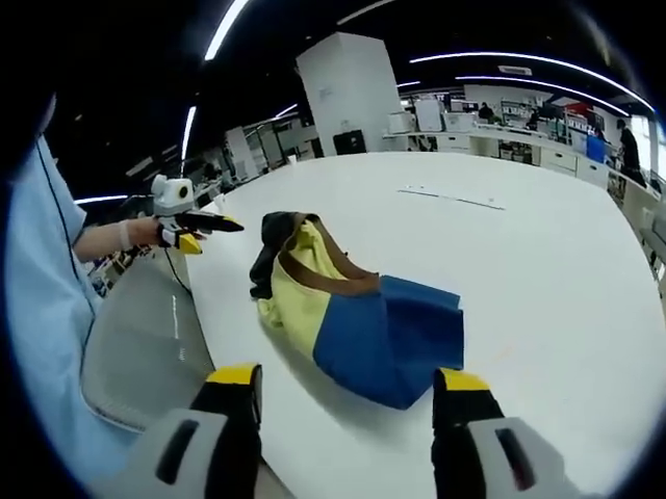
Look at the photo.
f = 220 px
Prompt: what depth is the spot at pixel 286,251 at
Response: 9.2 in.

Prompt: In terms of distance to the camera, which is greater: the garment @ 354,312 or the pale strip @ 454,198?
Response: The pale strip.

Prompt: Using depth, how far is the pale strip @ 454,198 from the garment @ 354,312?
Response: 17.1 in.

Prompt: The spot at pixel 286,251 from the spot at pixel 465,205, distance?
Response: 15.9 in.

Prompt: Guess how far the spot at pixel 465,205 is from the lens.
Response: 16.8 in.

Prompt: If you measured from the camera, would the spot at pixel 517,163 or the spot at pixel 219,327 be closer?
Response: The spot at pixel 219,327.

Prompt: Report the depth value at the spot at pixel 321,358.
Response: 6.2 in.

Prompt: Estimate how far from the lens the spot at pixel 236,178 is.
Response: 198.7 in.

